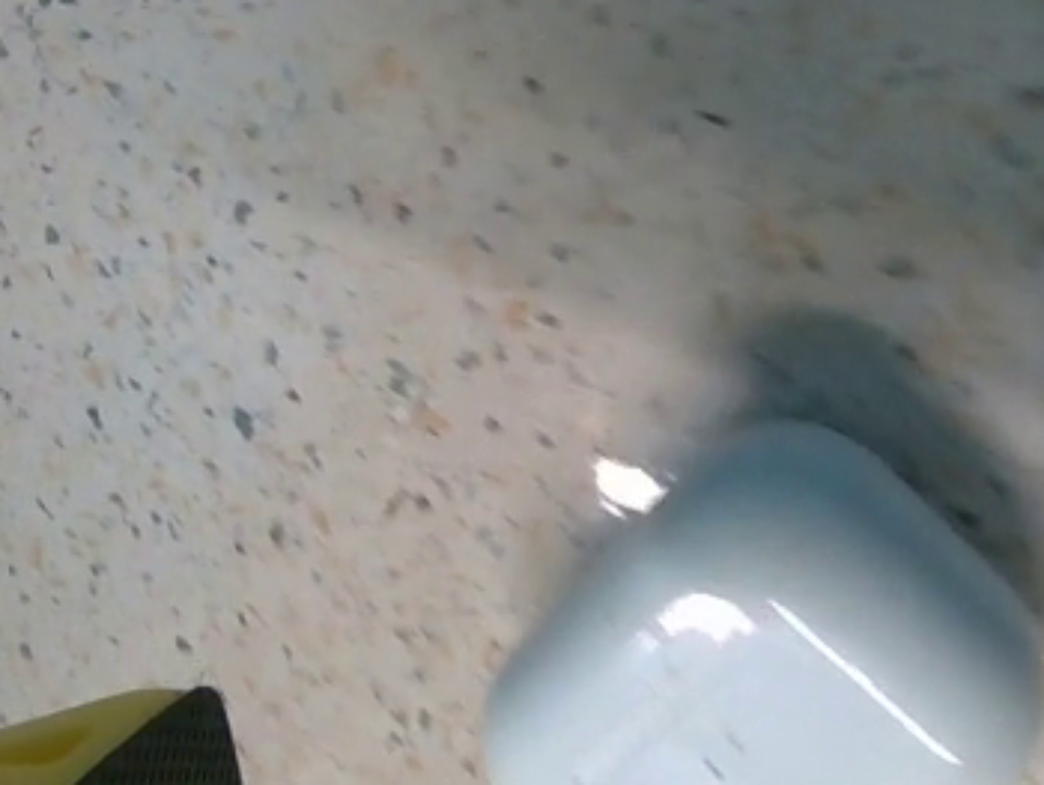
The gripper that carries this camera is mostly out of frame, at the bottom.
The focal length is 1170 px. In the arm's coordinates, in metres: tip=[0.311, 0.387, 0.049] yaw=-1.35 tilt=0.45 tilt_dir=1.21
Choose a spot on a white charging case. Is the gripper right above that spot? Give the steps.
White charging case: at (780, 690)
Going straight down, the gripper lands at: (756, 647)
Offset right in the picture ≈ 0.002 m
Offset up in the picture ≈ -0.004 m
Picture right, in the arm's axes = (cos(yaw), sin(yaw)) = (cos(-1.35), sin(-1.35)) = (0.219, -0.976)
Picture up, in the arm's axes = (-sin(yaw), cos(yaw)) = (0.976, 0.219)
Move = offset right × picture right + offset up × picture up = 0.002 × (0.219, -0.976) + (-0.004) × (0.976, 0.219) = (-0.003, -0.003) m
Goal = tip + move = (0.311, 0.387) + (-0.003, -0.003) = (0.308, 0.384) m
Length of the move = √((-0.003)² + (-0.003)²) = 0.004 m
Lined up (within 0.02 m)? 0.004 < 0.02, so yes
